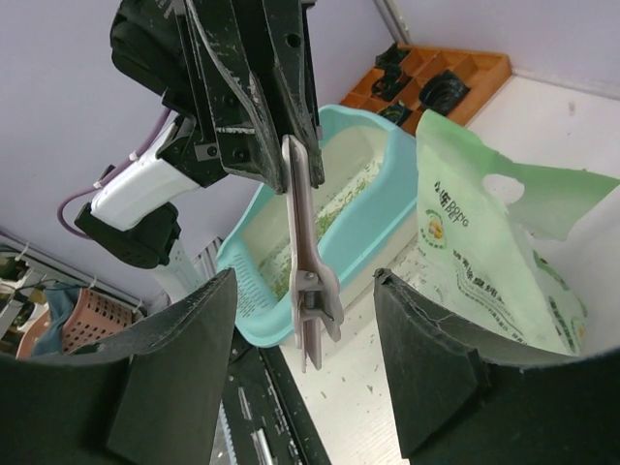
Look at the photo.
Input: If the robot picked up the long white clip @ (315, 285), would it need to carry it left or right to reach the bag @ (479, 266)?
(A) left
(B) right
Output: (B) right
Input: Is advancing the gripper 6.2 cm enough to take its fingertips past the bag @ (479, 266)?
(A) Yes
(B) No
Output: (B) No
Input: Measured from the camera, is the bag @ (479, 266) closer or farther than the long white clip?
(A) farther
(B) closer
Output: (A) farther
